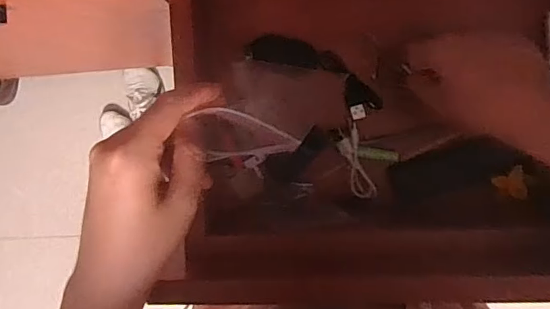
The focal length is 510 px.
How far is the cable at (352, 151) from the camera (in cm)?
46.1
